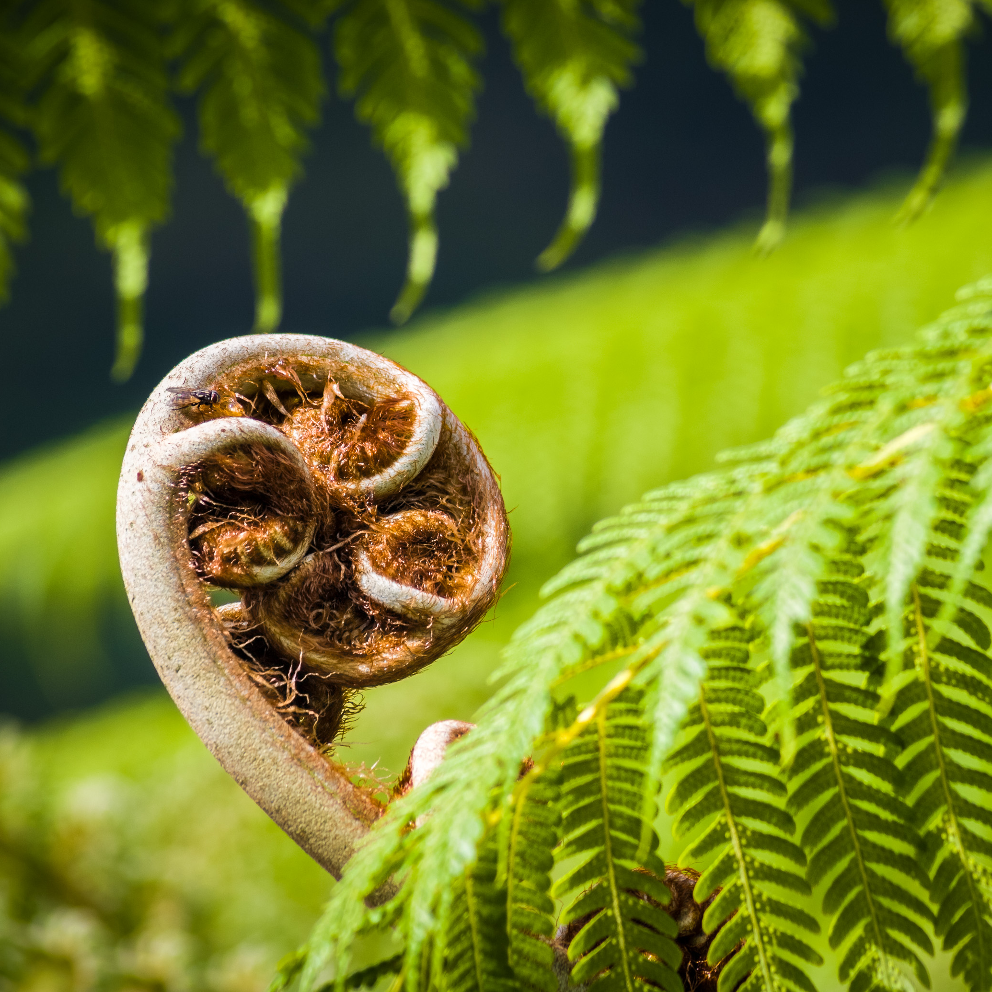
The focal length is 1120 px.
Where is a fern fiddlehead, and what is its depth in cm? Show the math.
Location: (300, 555)
Edge pixels: (296, 837), (305, 340)
Apparent size = sqrt((305 - 296)^2 + (837 - 340)^2) = 497 px
Real size: about 7.5 cm
Depth = focal length * real size / apparent size = 1120 * 7.5 / 497 = 16.9 cm
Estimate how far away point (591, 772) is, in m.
0.172
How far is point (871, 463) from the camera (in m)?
0.177
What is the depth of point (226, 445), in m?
0.162
